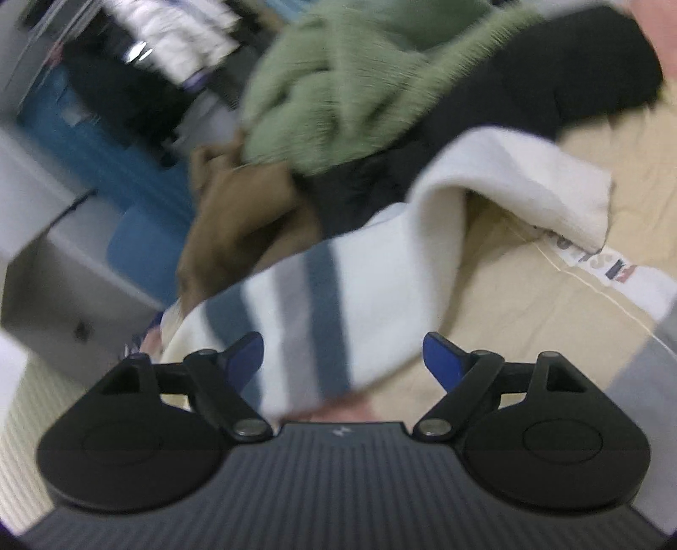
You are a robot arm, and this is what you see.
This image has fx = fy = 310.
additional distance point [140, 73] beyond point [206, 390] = 99.5 centimetres
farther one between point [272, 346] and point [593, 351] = point [272, 346]
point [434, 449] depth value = 4.9 centimetres
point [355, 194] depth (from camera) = 40.5 centimetres
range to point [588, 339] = 14.7 centimetres
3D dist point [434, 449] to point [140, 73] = 171.1 centimetres
